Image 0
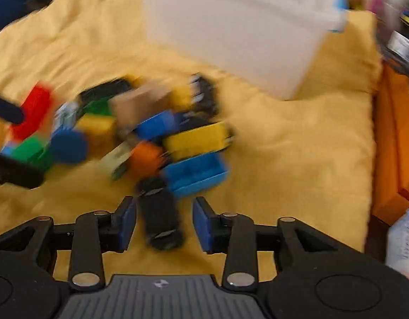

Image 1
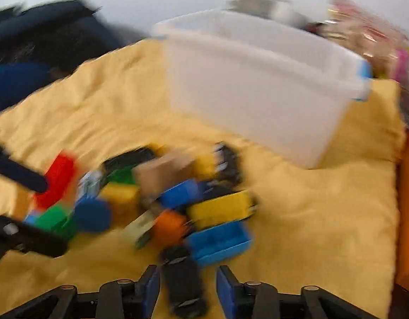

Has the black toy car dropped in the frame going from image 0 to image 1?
yes
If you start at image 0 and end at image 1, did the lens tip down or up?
up
